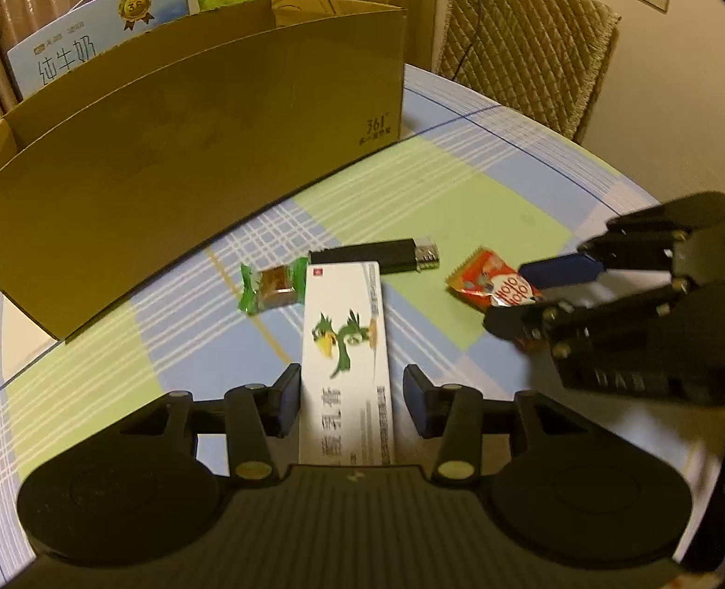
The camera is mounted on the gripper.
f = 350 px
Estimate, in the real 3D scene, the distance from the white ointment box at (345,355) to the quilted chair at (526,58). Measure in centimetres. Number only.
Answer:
81.3
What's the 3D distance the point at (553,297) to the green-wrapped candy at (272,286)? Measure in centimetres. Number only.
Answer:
17.6
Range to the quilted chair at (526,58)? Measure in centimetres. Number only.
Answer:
59.0
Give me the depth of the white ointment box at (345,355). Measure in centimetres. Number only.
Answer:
14.7
